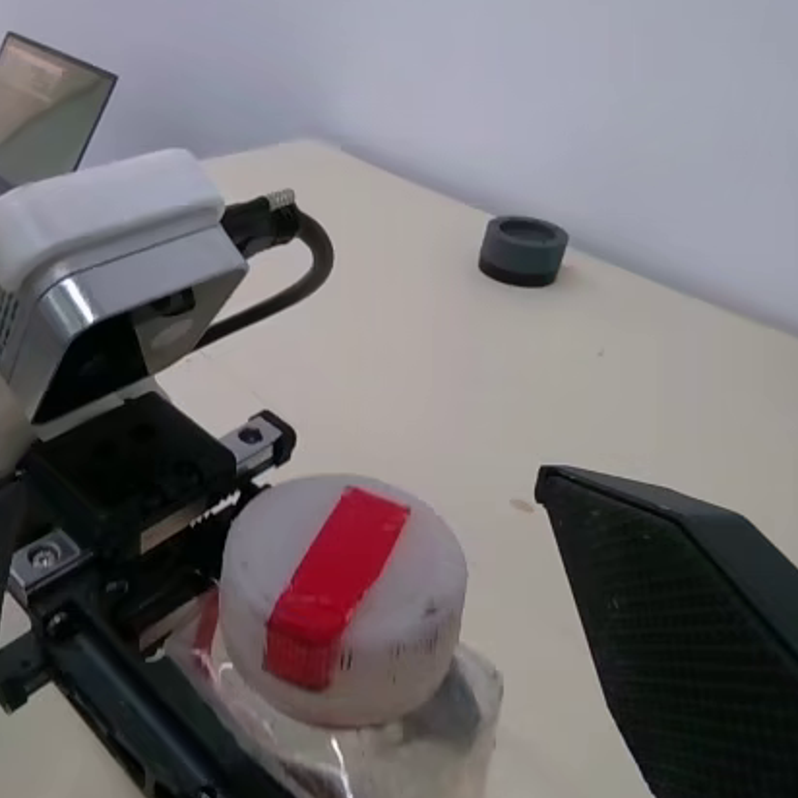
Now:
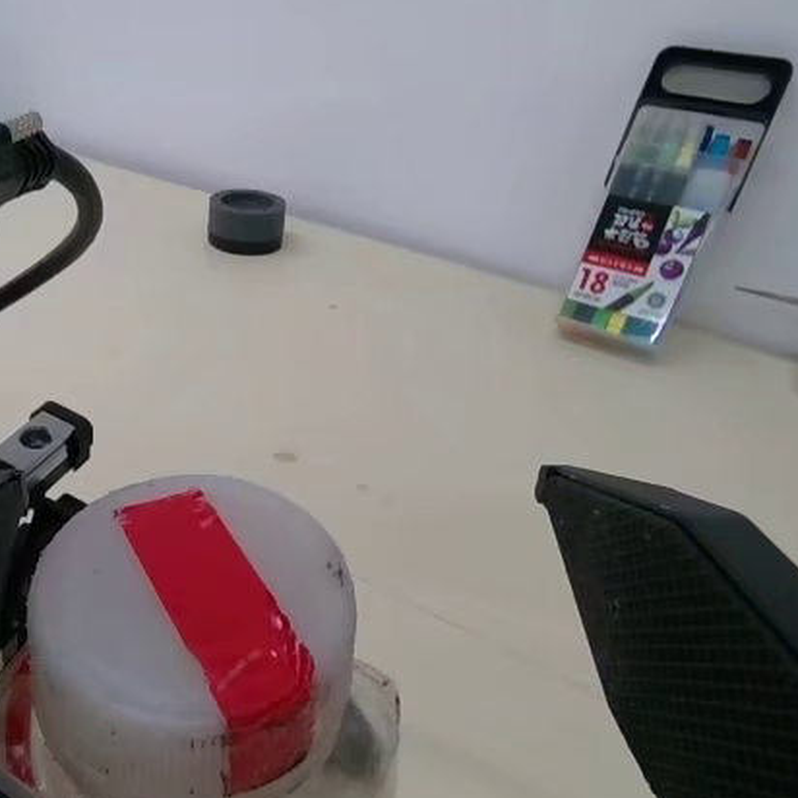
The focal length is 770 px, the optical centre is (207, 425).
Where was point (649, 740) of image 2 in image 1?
on the gripper
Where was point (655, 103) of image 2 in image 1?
out of view
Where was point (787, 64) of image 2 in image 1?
out of view
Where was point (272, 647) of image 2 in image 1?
moved
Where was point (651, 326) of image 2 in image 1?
out of view
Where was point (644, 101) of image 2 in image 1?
out of view
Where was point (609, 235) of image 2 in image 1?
out of view
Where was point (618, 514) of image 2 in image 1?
on the gripper
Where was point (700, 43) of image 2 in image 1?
out of view
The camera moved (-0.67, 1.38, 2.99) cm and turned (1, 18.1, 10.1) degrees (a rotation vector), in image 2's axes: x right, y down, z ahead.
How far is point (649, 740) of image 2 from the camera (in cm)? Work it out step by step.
Match in image 1: it moves with the camera, so can't triangulate
Depth ≈ 7.8 cm
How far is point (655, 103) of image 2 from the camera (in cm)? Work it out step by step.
Match in image 1: out of view, so can't triangulate
Depth ≈ 50.9 cm
